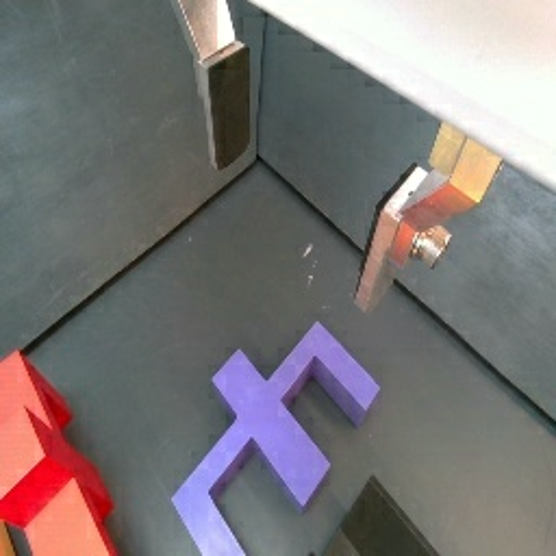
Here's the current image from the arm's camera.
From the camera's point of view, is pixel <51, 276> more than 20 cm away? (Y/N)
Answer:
Y.
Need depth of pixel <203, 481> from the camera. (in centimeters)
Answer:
24.1 cm.
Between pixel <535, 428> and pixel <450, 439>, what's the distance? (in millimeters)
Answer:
75 mm.
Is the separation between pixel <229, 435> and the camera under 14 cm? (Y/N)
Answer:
N.
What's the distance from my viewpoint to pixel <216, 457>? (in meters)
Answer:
0.248 m.
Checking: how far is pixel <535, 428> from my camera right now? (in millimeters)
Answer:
287 mm.
